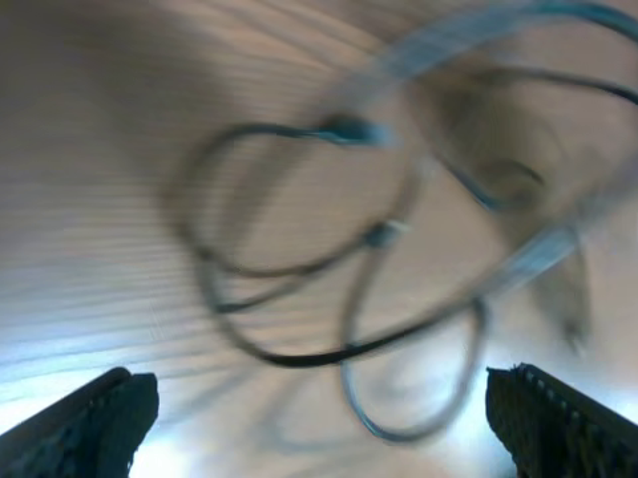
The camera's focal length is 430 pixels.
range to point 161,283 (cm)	21.8
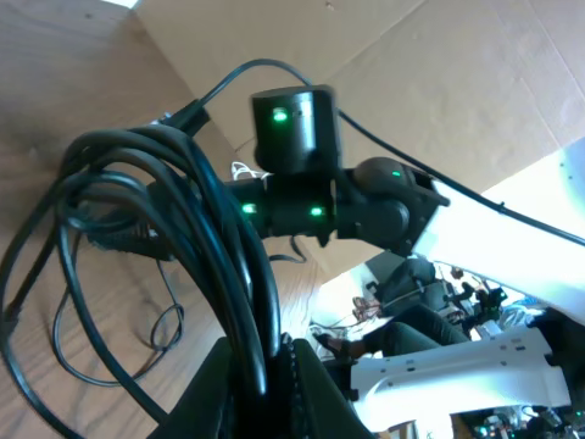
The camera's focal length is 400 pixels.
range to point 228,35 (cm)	89.4
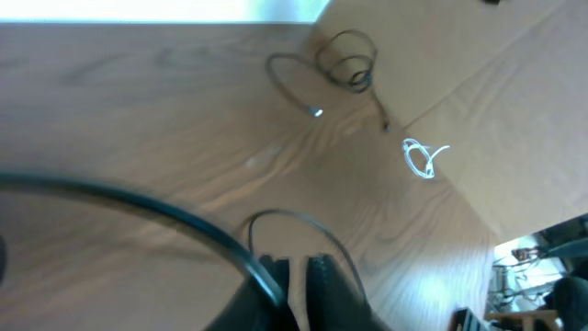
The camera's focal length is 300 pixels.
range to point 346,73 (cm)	85.0
